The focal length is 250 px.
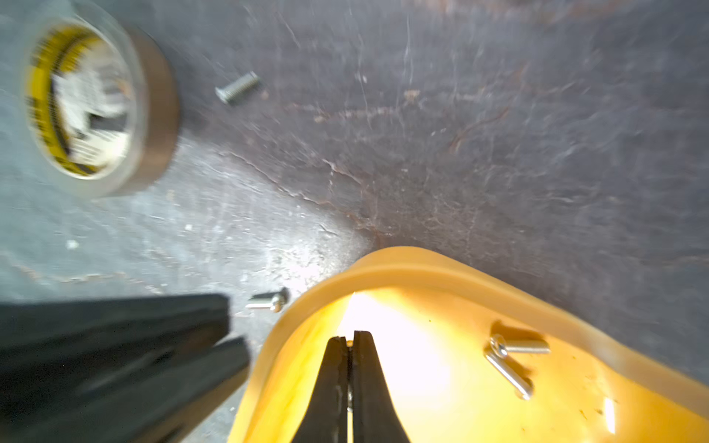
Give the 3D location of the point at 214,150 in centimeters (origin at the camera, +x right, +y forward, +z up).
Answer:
(-8.0, 14.8, 3.6)

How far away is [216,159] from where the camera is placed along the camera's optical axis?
148 mm

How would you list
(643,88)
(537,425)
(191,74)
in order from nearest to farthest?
1. (643,88)
2. (537,425)
3. (191,74)

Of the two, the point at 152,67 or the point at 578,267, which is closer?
the point at 578,267

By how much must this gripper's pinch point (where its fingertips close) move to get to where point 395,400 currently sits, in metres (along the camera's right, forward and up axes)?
(0.025, 0.042, -0.045)

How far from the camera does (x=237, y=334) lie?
0.531ft

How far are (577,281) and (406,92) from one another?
0.115 meters

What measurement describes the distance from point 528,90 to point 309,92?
0.103 m

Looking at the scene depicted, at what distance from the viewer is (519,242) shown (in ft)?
0.388

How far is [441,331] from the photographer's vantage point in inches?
4.97

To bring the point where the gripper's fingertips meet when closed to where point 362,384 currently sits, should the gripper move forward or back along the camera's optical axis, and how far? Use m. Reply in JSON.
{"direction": "back", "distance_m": 0.024}

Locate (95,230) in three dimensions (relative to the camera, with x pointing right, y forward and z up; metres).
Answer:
(-0.182, 0.177, -0.011)

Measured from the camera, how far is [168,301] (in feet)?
0.179

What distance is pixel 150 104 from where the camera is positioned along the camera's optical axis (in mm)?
133

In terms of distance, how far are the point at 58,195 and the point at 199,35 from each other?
0.157m

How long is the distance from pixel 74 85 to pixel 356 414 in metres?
0.220

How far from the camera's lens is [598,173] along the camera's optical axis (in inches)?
4.25

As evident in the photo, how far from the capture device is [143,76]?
0.425ft

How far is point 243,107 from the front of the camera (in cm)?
14.1

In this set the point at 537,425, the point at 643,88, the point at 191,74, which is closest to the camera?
the point at 643,88

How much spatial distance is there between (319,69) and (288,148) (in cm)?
4.2

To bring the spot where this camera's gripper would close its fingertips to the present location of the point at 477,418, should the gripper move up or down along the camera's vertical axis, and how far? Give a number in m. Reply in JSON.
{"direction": "down", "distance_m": 0.048}

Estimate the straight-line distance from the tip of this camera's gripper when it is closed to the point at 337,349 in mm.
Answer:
13

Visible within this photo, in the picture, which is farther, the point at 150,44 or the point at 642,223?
the point at 150,44

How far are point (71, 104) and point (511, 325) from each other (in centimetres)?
27.2

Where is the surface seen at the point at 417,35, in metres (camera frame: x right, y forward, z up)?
(0.032, 0.117, 0.078)
